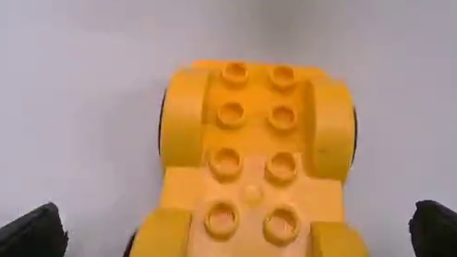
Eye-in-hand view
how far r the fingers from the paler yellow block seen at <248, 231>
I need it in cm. Around 0.4 cm to the paler yellow block seen at <248, 231>.
